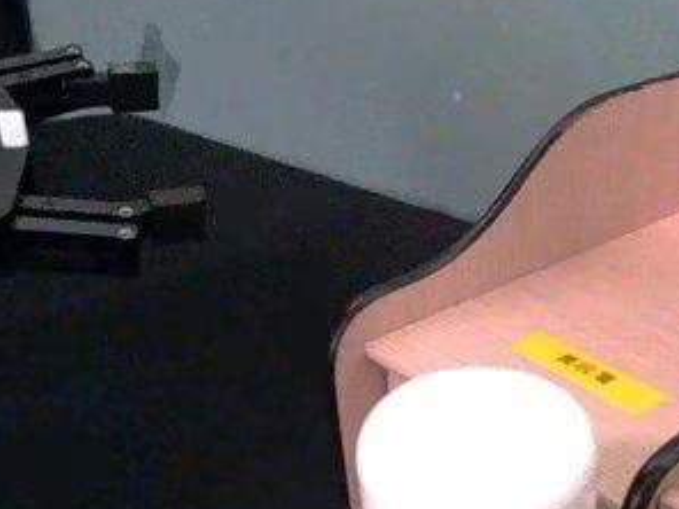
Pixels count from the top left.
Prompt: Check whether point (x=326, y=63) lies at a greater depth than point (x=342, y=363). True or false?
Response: True

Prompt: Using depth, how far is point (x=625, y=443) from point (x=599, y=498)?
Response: That's roughly 20 mm.

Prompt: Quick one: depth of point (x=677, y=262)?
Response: Depth: 307 mm.

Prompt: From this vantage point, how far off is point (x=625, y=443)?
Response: I'd say 217 mm.

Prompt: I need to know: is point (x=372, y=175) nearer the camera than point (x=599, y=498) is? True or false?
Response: False

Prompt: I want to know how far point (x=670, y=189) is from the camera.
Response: Close to 339 mm.

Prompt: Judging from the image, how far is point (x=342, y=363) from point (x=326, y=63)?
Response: Straight line: 391 mm.

